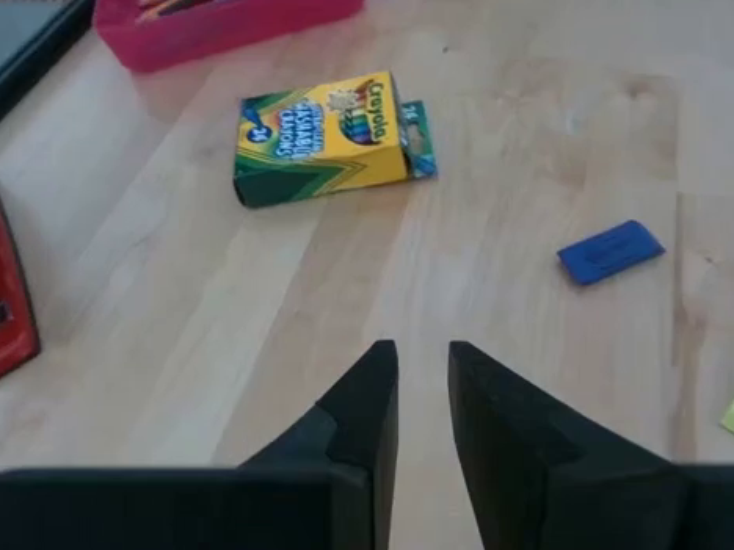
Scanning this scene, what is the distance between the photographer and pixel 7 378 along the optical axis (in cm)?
27.0

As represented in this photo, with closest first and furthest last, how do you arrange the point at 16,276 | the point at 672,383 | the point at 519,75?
the point at 672,383 < the point at 16,276 < the point at 519,75

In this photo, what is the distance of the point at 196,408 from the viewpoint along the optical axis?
0.242m

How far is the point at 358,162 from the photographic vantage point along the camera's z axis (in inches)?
11.21

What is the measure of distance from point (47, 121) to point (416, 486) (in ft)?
1.269

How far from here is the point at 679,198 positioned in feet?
0.851

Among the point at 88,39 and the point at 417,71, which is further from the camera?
the point at 88,39

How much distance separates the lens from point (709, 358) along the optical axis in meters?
0.213

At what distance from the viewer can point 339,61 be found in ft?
1.226

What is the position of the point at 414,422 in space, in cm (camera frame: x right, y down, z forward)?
(2.1, 6.4, 22.1)

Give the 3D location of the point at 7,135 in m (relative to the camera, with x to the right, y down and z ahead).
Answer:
(-0.277, -0.108, 0.394)

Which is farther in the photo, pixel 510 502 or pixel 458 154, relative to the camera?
pixel 458 154

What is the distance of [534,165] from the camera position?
288mm

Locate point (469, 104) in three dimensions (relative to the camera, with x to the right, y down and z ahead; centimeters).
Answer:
(6.6, -11.0, 32.6)

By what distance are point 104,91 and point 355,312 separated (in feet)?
0.985

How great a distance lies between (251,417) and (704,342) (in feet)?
0.672

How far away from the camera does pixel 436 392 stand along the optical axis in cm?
22.6

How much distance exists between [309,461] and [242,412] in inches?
7.47

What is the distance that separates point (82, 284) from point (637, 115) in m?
0.341

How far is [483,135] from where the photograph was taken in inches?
12.12

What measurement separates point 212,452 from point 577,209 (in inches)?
8.59

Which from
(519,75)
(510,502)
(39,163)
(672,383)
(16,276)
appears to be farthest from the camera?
(39,163)

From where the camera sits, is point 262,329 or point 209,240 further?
point 209,240
